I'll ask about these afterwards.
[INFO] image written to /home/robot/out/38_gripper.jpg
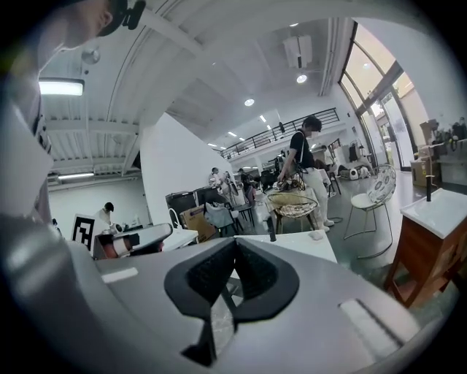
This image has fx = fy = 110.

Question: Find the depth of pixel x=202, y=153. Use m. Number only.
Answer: 3.95

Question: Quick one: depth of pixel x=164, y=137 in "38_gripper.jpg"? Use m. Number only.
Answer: 2.53

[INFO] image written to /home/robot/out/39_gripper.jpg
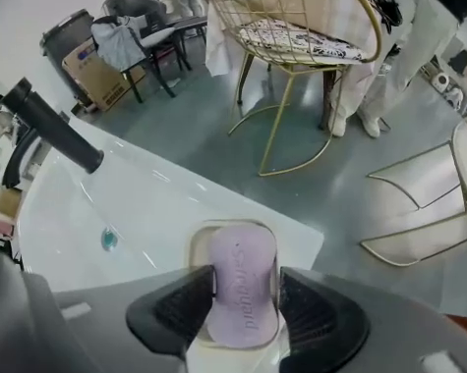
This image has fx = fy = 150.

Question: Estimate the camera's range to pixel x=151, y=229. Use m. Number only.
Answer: 0.15

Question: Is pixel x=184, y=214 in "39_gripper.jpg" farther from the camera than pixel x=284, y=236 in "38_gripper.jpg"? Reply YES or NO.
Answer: NO

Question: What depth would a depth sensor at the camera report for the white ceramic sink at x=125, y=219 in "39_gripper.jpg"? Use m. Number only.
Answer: 0.16

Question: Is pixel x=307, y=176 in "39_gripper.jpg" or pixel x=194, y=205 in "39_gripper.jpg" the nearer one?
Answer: pixel x=194, y=205 in "39_gripper.jpg"

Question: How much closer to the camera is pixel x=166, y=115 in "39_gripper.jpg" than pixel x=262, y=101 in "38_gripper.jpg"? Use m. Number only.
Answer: 4.50

